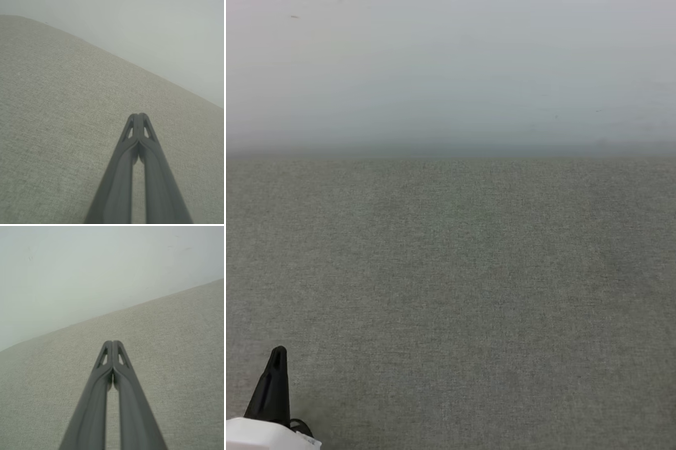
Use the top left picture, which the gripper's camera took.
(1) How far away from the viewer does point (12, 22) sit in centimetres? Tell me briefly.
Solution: 38.8 cm from the camera.
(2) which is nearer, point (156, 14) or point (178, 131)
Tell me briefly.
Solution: Pretty sure it's point (178, 131).
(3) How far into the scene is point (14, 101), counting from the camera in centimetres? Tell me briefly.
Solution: Estimated at 22.0 cm.
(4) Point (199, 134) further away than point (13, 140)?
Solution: yes
